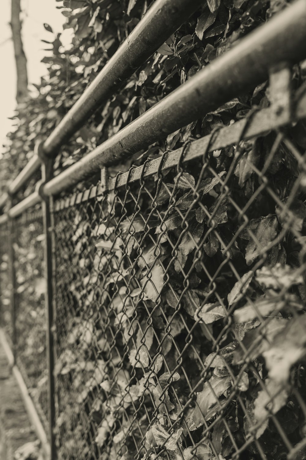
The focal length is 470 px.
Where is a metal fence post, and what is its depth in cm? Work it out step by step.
Pixel: (11, 280)
Endpoints: (10, 196), (14, 361)
Size in the image = sqrt((14 - 10)^2 + (361 - 196)^2) = 165 px
Actual size: about 110.0 cm
Distance from the camera = focal length * actual size / size in the image = 470 * 110.0 / 165 = 313.3 cm
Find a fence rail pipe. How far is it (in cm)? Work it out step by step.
Pixel: (24, 174)
Endpoints: (9, 193), (38, 158)
Size in the image = sqrt((38 - 9)^2 + (193 - 158)^2) = 45 px
Actual size: about 23.6 cm
Distance from the camera = focal length * actual size / size in the image = 470 * 23.6 / 45 = 246.5 cm
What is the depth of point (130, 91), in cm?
158.3
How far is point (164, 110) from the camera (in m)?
1.17
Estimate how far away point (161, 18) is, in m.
1.19
